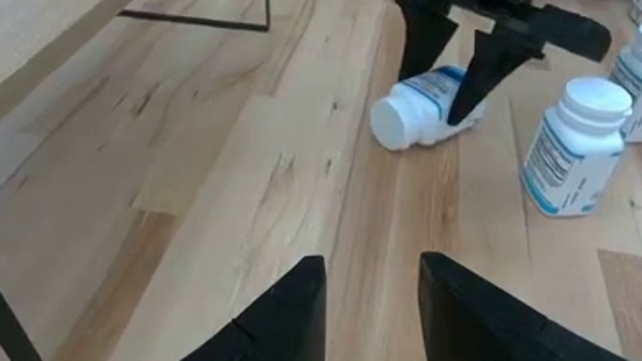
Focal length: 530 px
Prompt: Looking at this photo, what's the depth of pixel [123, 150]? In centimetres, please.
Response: Close to 39.7 cm.

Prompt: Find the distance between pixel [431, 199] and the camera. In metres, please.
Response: Pixel [431, 199] sits about 0.368 m away.

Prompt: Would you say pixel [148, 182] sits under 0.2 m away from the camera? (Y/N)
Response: N

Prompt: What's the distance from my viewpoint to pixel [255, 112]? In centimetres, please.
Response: Estimated at 43.8 cm.

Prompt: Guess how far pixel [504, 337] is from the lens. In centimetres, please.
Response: That's 6.9 cm.

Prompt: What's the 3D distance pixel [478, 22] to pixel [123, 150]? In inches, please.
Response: Somewhere around 15.9 in.

